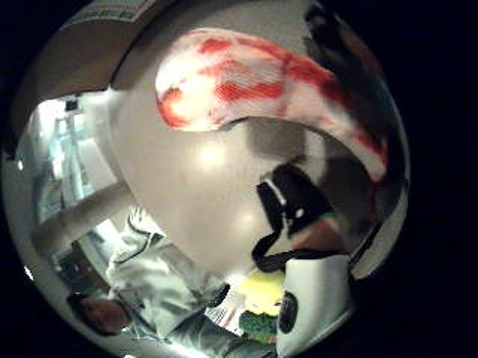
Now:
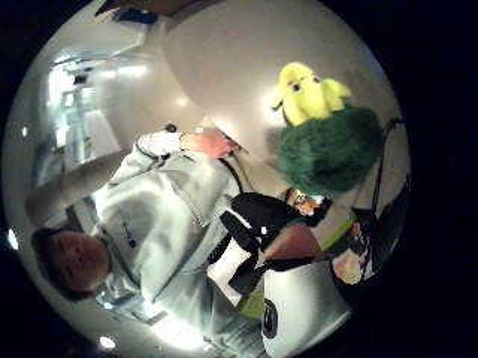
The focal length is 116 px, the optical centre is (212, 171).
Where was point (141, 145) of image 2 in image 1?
[133, 223]
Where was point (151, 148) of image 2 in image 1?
[142, 227]
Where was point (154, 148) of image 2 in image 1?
[144, 227]
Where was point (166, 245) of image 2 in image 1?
[175, 312]
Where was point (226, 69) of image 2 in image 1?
[190, 232]
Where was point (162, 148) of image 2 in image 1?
[152, 231]
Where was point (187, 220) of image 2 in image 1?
[187, 294]
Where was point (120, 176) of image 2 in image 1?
[123, 254]
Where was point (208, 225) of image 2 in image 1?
[206, 292]
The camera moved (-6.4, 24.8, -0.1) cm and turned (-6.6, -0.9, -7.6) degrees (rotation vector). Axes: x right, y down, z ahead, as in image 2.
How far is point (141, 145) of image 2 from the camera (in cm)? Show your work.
In image 1: (133, 223)
Lens distortion: too large to triangulate
Depth ≈ 45.2 cm
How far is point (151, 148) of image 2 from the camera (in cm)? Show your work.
In image 1: (142, 227)
Lens distortion: too large to triangulate
Depth ≈ 43.7 cm
